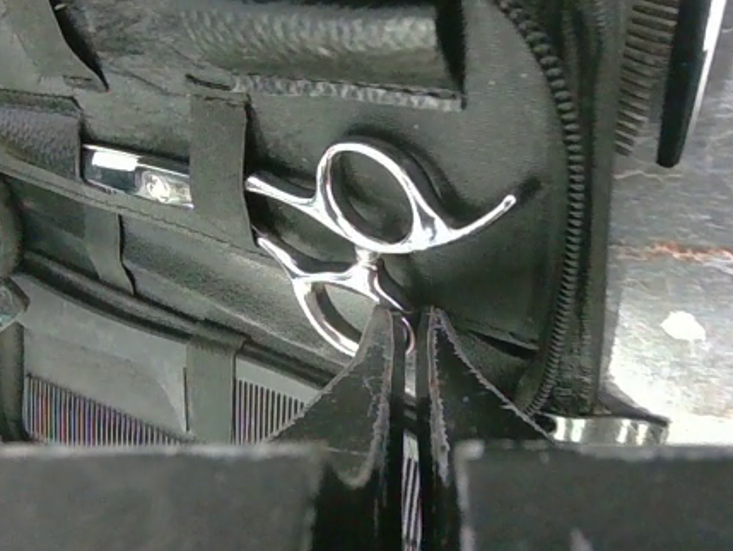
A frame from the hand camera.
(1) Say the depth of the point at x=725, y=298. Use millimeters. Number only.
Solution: 116
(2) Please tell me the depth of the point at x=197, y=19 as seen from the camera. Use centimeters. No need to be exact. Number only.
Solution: 12
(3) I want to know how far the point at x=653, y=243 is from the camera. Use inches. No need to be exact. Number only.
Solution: 5
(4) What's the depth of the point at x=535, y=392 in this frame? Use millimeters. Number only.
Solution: 136
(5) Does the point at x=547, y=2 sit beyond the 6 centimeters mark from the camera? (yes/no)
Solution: Yes
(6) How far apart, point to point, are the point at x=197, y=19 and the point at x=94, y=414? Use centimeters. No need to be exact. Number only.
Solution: 17
